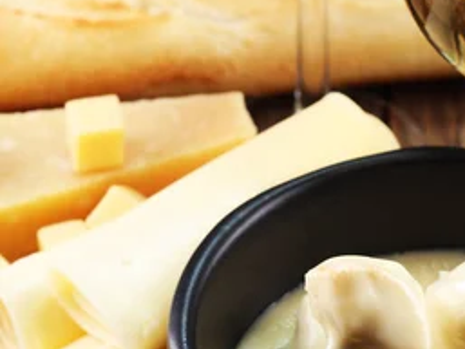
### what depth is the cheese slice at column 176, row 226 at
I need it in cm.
66.5 centimeters from the camera.

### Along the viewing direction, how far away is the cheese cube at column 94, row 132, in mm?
It's roughly 715 millimeters from the lens.

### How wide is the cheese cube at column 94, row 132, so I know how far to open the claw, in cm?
I'd say 1.6 centimeters.

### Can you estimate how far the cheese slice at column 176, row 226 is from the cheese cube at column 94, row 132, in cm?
Best guess: 6.3 centimeters.

